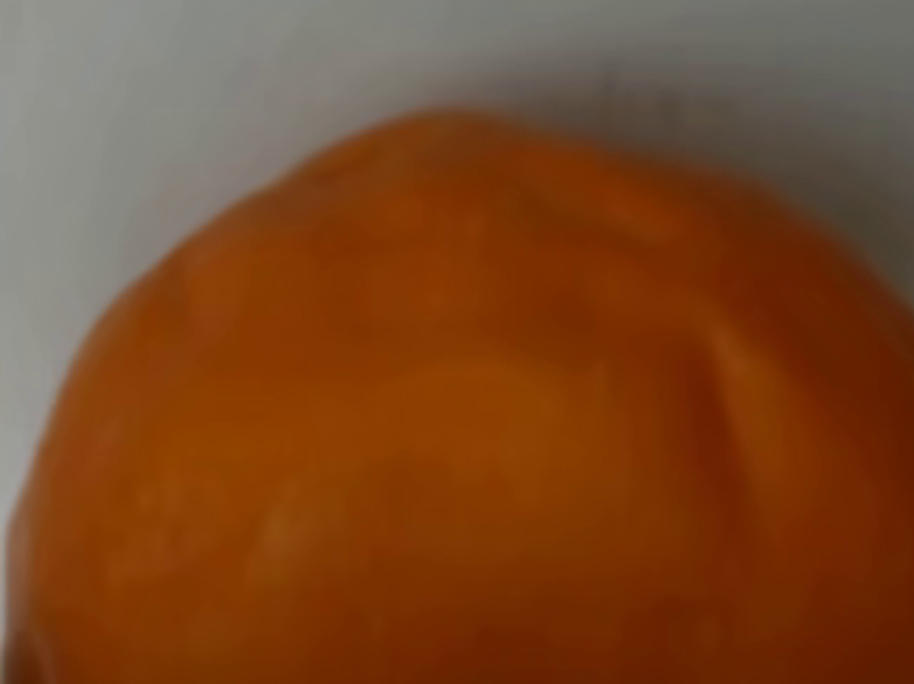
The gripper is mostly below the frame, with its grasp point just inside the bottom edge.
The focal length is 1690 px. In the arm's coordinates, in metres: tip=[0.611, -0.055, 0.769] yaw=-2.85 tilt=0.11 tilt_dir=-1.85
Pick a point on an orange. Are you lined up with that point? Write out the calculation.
Orange: at (513, 522)
Spot straight below the gripper: (479, 671)
Gap right in the picture ≈ 0.001 m
Gap up in the picture ≈ 0.017 m
Picture right, in the arm's axes = (cos(yaw), sin(yaw)) = (cos(-2.85), sin(-2.85)) = (-0.958, -0.287)
Picture up, in the arm's axes = (-sin(yaw), cos(yaw)) = (0.287, -0.958)
Move = gap right × picture right + gap up × picture up = 0.001 × (-0.958, -0.287) + 0.017 × (0.287, -0.958) = (0.004, -0.017) m
Target = tip + move = (0.611, -0.055) + (0.004, -0.017) = (0.615, -0.072) m
Distance to move = √(0.004² + (-0.017)²) = 0.017 m
Lined up (within 0.02 m)? 0.017 < 0.02, so yes
